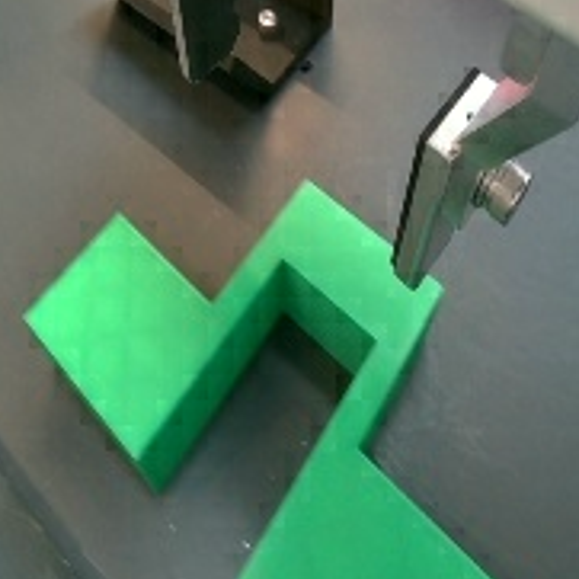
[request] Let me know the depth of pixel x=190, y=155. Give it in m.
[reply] Approximately 0.244 m.
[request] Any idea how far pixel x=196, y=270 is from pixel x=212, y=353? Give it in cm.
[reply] Approximately 5.5 cm.
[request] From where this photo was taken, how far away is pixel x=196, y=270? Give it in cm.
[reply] Approximately 21.7 cm.
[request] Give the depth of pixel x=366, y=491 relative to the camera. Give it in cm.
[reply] Approximately 15.1 cm.
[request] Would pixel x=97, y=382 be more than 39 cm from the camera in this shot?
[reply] No.
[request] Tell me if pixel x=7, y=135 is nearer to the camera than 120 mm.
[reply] No.
